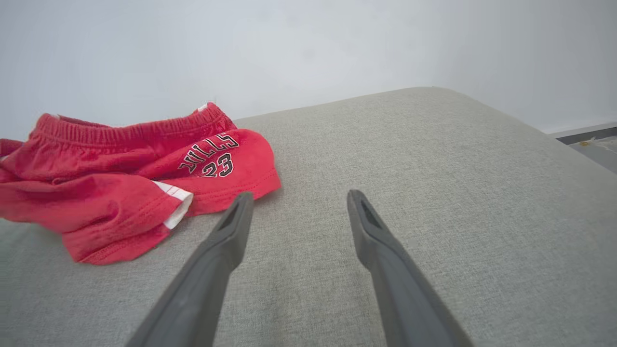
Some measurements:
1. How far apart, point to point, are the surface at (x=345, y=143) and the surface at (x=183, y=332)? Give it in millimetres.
253 millimetres
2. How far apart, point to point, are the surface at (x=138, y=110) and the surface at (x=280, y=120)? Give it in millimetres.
401 millimetres
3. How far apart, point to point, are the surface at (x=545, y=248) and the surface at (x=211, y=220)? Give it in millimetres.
256 millimetres
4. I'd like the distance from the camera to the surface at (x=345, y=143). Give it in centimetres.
27.9 centimetres
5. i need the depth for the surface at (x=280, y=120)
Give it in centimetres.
36.8 centimetres
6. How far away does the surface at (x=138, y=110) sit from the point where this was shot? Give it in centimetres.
53.8 centimetres
